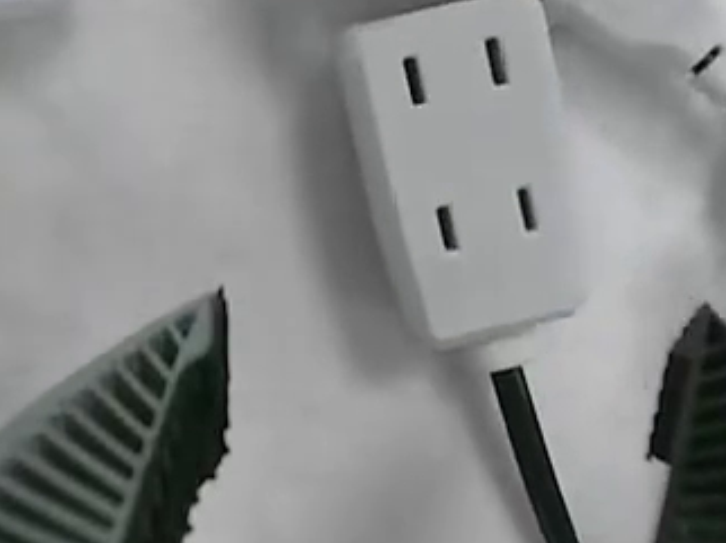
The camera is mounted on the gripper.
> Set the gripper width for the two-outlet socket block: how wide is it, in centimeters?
About 2.5 centimetres.
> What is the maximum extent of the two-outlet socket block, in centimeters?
About 4.5 centimetres.
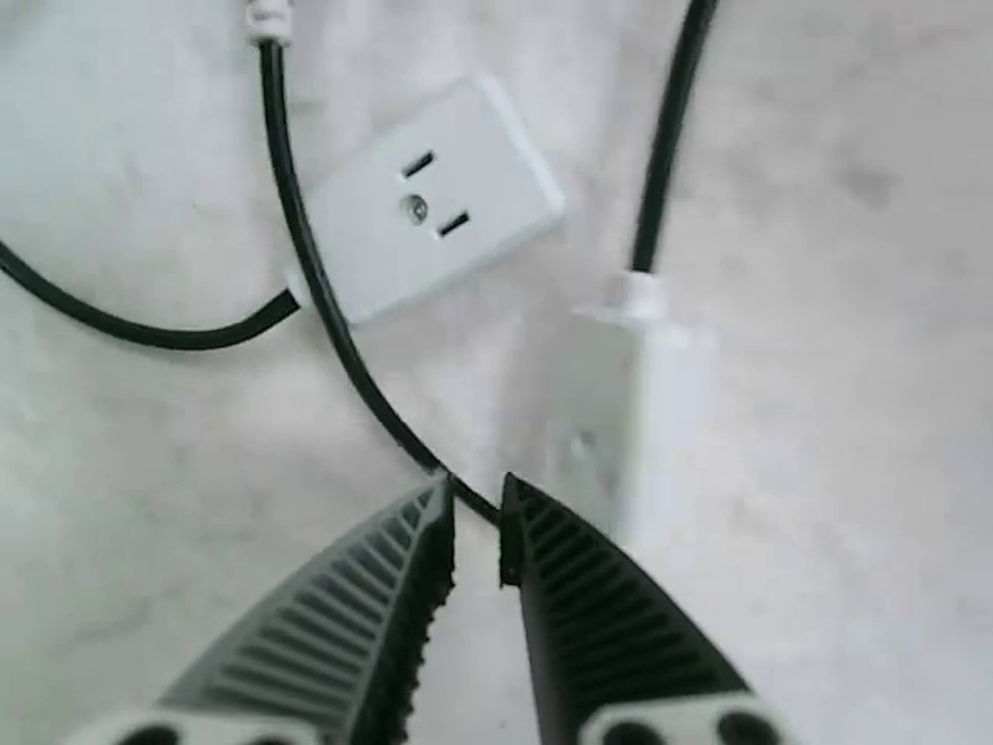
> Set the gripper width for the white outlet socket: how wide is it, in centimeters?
About 2.5 centimetres.
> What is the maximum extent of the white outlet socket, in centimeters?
About 4.1 centimetres.
